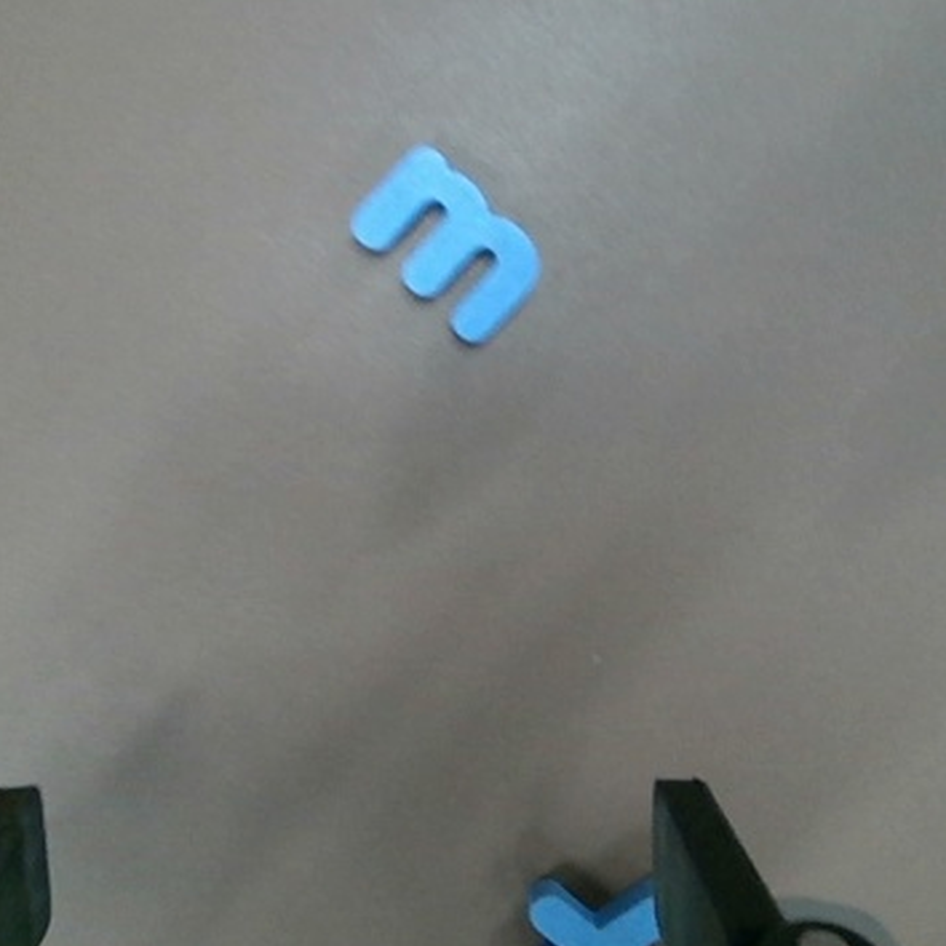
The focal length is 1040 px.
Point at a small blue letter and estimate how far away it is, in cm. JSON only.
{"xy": [423, 185], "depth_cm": 20.7}
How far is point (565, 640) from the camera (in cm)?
22.0
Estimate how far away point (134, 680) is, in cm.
22.6
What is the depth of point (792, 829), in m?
0.222
